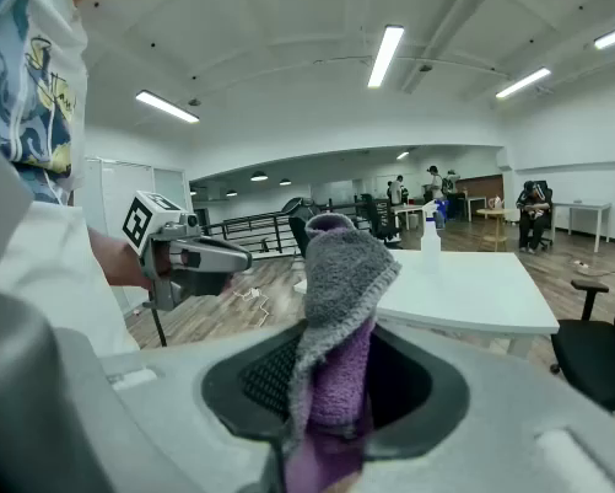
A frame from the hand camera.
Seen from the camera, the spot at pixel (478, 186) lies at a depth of 419.7 centimeters.
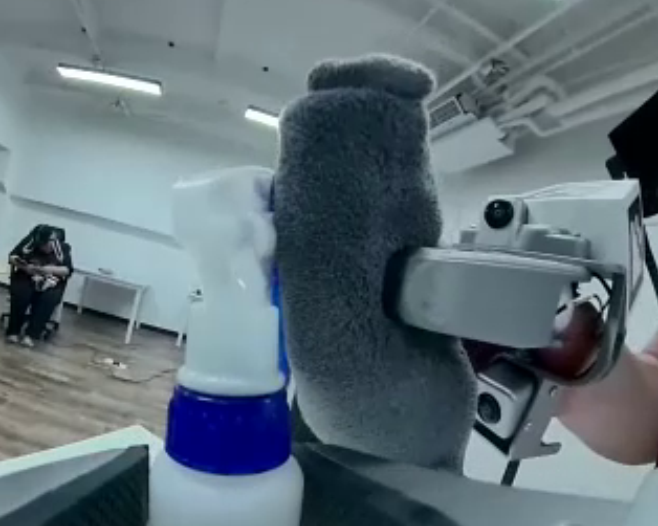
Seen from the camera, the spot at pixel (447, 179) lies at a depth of 388.6 centimeters.
